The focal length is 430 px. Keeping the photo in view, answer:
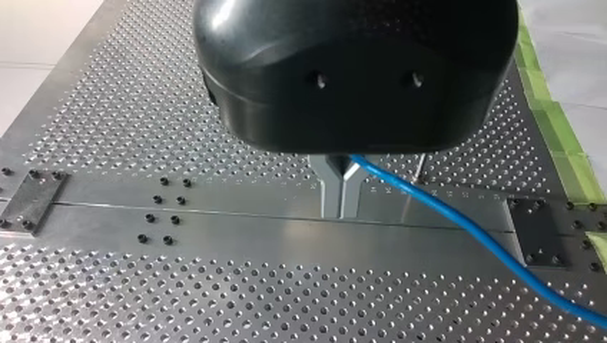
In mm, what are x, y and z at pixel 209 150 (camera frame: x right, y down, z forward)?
(-140, -49, 618)

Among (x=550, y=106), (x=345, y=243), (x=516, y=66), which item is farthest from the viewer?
(x=516, y=66)

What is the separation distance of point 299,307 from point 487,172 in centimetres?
32.5

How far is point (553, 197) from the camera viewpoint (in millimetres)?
572

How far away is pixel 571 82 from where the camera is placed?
0.743 m

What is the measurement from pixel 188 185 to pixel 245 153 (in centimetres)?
9.3

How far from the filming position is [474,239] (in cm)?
52.8

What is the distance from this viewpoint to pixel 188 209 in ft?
1.797

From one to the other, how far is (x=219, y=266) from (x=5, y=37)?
5.423 ft

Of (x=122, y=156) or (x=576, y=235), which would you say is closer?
(x=576, y=235)

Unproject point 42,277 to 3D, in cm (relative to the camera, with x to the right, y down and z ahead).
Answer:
(-29.4, 10.3, 48.2)

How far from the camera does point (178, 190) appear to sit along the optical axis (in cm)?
56.7

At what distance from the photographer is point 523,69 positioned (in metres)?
0.760

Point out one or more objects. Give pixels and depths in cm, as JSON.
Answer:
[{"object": "perforated metal bench", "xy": [108, 107], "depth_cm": 67.3}]

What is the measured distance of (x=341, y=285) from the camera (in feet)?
1.586

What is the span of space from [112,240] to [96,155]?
6.08 inches

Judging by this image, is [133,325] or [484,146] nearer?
[133,325]

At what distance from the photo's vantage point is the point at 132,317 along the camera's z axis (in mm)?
460
